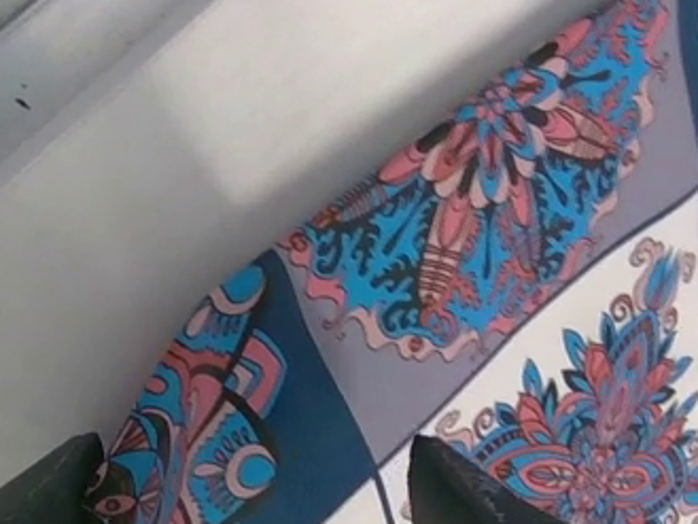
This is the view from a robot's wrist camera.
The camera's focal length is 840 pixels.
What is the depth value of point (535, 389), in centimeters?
20.7
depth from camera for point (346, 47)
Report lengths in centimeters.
16.4
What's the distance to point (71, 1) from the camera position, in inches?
5.7
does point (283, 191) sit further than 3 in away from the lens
Yes.
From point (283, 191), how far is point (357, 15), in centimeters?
3.6
